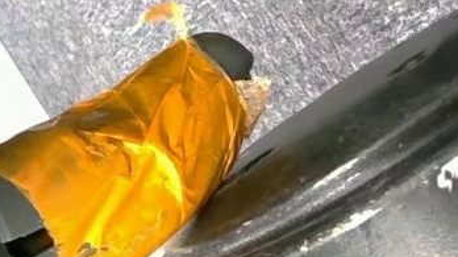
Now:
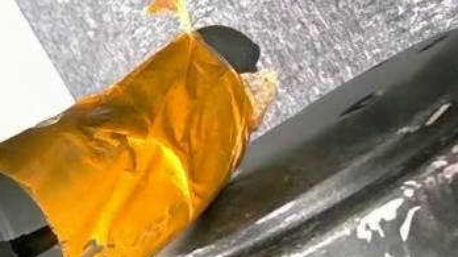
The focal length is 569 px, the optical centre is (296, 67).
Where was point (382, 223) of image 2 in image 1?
out of view
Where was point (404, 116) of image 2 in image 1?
out of view
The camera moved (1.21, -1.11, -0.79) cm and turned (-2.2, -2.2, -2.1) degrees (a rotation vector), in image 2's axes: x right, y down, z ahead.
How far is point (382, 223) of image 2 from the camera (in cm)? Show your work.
Same point in image 1: out of view, so can't triangulate
Depth ≈ 8.3 cm
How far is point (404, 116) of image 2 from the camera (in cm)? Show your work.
Same point in image 1: out of view, so can't triangulate
Depth ≈ 9.6 cm
